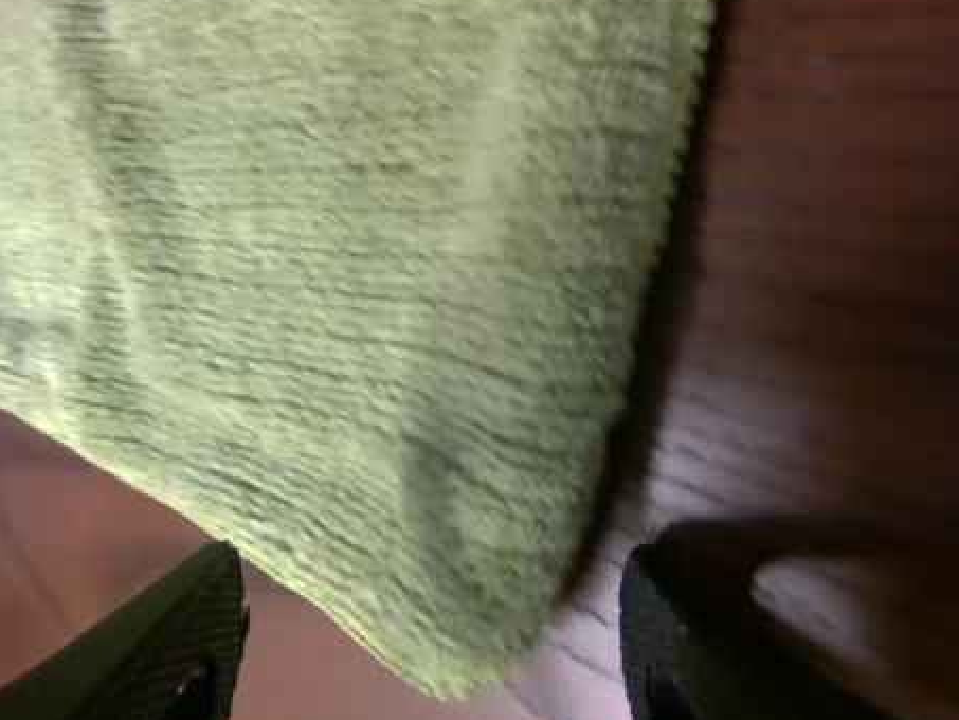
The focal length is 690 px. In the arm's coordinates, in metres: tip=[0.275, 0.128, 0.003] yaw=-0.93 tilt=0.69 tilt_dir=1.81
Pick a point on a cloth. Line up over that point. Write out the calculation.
Cloth: at (269, 200)
Going straight down, the gripper lands at: (460, 576)
Offset right in the picture ≈ -0.049 m
Offset up in the picture ≈ 0.054 m
Picture right, in the arm's axes = (cos(yaw), sin(yaw)) = (cos(-0.93), sin(-0.93)) = (0.598, -0.802)
Picture up, in the arm's axes = (-sin(yaw), cos(yaw)) = (0.802, 0.598)
Move = offset right × picture right + offset up × picture up = -0.049 × (0.598, -0.802) + 0.054 × (0.802, 0.598) = (0.014, 0.072) m
Goal = tip + move = (0.275, 0.128) + (0.014, 0.072) = (0.289, 0.200) m
Distance to move = √(0.014² + 0.072²) = 0.073 m
Lined up before moving (within 0.02 m)? 0.073 ≥ 0.02, so no
